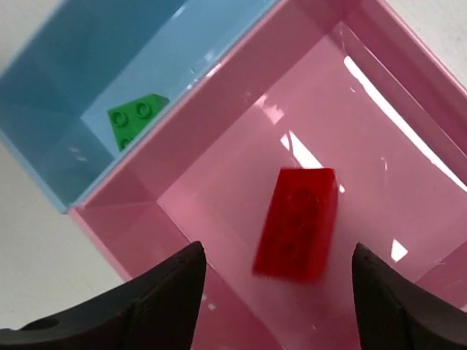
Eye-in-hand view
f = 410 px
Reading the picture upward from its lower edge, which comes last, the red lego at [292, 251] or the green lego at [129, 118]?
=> The green lego
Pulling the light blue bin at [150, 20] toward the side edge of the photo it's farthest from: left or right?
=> Right
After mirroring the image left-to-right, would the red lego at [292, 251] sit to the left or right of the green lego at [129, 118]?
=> Left
